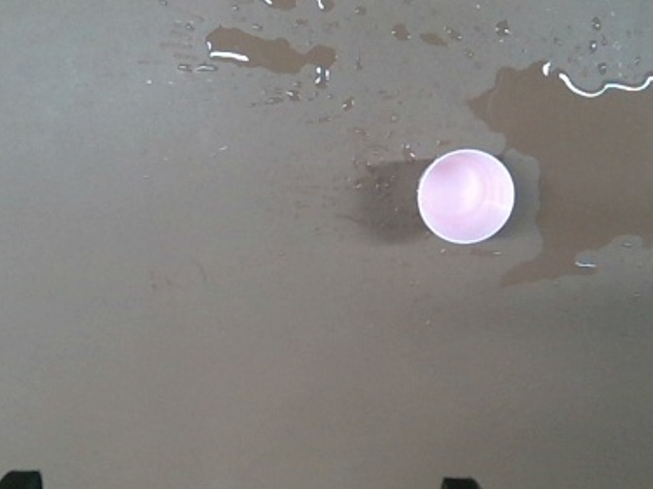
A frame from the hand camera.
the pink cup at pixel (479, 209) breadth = 81mm
